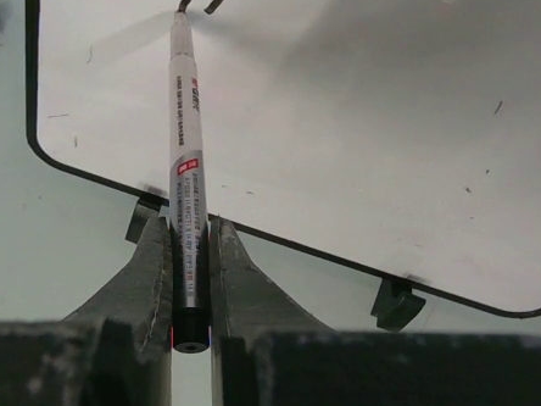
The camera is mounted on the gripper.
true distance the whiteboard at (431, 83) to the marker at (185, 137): 11 centimetres.
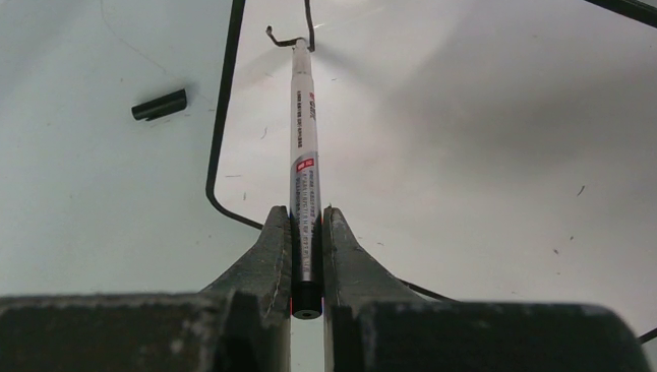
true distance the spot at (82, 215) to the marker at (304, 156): 24 centimetres.
